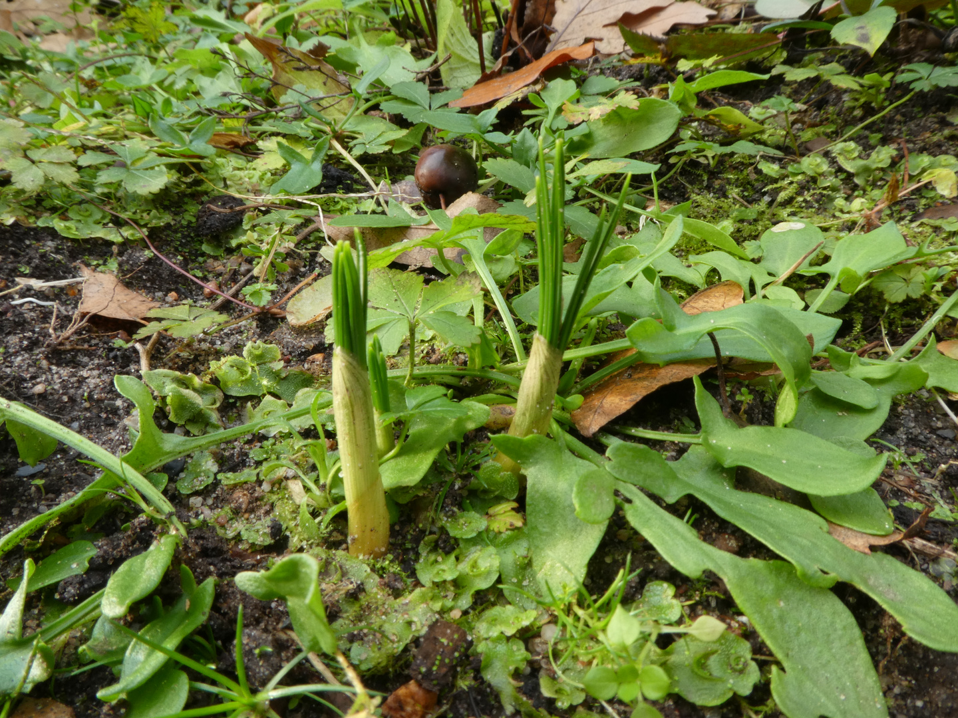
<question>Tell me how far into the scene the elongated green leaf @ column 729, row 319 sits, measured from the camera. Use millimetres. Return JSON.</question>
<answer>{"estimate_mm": 166}</answer>
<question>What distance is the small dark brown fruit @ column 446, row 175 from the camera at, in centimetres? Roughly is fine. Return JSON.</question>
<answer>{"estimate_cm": 26}</answer>
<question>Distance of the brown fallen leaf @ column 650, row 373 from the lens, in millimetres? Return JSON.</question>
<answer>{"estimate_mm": 195}</answer>
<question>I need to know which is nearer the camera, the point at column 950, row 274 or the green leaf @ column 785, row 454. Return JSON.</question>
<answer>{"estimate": "green leaf @ column 785, row 454"}</answer>
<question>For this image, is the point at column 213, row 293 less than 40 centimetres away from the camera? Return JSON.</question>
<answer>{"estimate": true}</answer>
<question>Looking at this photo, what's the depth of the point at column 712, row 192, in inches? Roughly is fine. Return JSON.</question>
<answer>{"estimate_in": 11}</answer>
